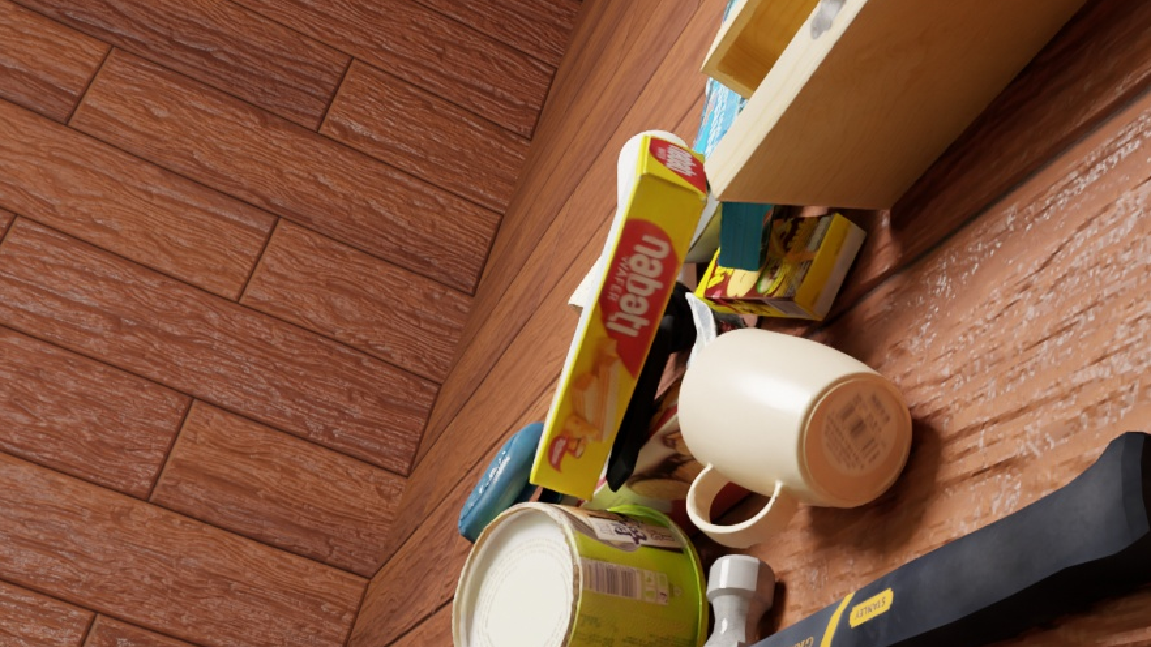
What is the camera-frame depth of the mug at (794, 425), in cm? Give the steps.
Opposite edges: (681, 432), (912, 432)
Physical size parallel to the image plane ~ 11.2 cm
Size in the image = 912 - 681 = 231 px
Focal length ~ 1200 px
Depth = focal length * physical size / size in the image = 1200 * 11.2 / 231 = 58.2 cm
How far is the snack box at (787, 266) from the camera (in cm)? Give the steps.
Opposite edges: (706, 268), (851, 267)
Physical size parallel to the image plane ~ 9.3 cm
Size in the image = sqrt((851 - 706)**2 + (268 - 267)**2) = 145 px
Depth = focal length * physical size / size in the image = 1200 * 9.3 / 145 = 77.0 cm
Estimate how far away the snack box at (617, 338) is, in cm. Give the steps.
Opposite edges: (675, 136), (573, 498)
Physical size parallel to the image plane ~ 22.1 cm
Size in the image = sqrt((675 - 573)**2 + (498 - 136)**2) = 376 px
Depth = focal length * physical size / size in the image = 1200 * 22.1 / 376 = 70.5 cm
